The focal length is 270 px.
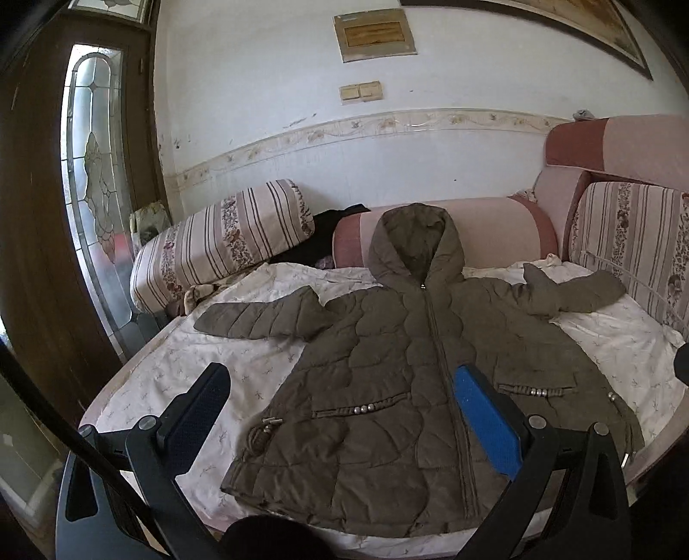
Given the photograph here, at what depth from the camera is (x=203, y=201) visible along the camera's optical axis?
3.842 feet

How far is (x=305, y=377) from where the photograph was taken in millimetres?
391

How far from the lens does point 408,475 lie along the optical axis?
8.11 inches

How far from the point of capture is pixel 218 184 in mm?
1126

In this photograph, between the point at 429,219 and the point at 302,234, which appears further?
the point at 302,234

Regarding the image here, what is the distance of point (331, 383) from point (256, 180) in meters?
1.033

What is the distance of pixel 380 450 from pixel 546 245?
2.876 ft

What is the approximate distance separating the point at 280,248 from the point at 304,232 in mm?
100

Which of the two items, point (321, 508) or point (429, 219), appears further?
point (429, 219)

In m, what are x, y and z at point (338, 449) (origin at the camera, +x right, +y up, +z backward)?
(-0.005, -0.178, -0.254)

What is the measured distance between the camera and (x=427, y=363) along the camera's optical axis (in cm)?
39.2

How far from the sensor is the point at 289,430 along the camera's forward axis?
0.944 ft

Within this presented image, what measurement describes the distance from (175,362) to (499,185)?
4.283ft

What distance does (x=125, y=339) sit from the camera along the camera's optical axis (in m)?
0.832

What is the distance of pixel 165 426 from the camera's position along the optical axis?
0.061 metres

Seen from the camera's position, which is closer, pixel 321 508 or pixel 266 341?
pixel 321 508

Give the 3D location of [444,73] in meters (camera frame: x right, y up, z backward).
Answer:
(0.431, 0.914, -0.792)

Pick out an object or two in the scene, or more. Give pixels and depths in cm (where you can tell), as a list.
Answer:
- dark garment (319, 232): 95.2 cm
- pink bolster (474, 228): 77.1 cm
- olive-brown quilted hooded jacket (409, 358): 41.4 cm
- white floral sheet (172, 379): 45.0 cm
- glass-panelled wooden door (86, 193)
